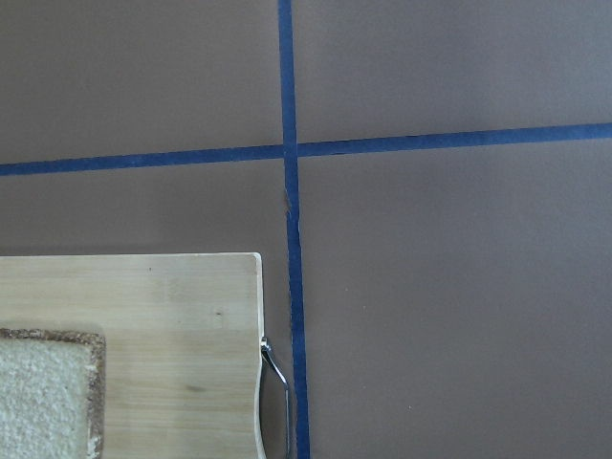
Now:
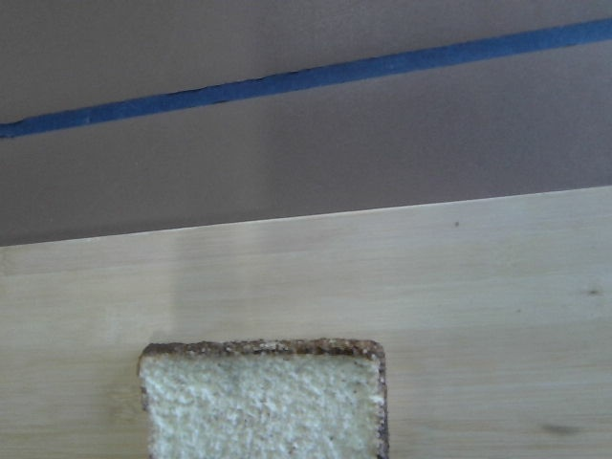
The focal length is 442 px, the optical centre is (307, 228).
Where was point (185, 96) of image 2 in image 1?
[5, 168]
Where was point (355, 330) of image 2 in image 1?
[90, 327]
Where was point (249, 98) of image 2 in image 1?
[43, 175]
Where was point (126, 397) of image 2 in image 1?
out of view
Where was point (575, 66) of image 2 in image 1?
[234, 175]
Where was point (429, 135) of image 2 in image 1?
[148, 209]
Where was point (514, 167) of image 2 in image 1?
[194, 234]
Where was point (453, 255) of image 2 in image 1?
[147, 287]
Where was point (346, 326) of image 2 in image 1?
[85, 324]
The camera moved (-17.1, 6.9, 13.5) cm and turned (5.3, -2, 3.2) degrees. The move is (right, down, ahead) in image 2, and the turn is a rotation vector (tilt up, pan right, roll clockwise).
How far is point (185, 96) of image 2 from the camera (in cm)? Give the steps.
Same point in image 1: (5, 168)
Lens distortion: small
With the camera's turn undone = (5, 168) rotated by (-5.3, 2, -3.2) degrees = (27, 226)
Disparity in x = 27 - 185 = -158 px
Pixels from centre = 27 - 307 = -280 px
Depth = (focal length · move right - pixels from centre · move ahead) / disparity = (442 · (-17.1) - (-280) · 13.5) / (-158) = (-7558.2 - (-3780)) / (-158) = -3778.2 / (-158) = 23.9 cm
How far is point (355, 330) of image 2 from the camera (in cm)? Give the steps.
Same point in image 1: (90, 327)
Lens distortion: small
With the camera's turn undone = (90, 327) rotated by (-5.3, 2, -3.2) degrees = (110, 381)
Disparity in x = 110 - 355 = -245 px
Pixels from centre = 110 - 307 = -197 px
Depth = (focal length · move right - pixels from centre · move ahead) / disparity = (442 · (-17.1) - (-197) · 13.5) / (-245) = (-7558.2 - (-2659.5)) / (-245) = -4898.7 / (-245) = 20.0 cm
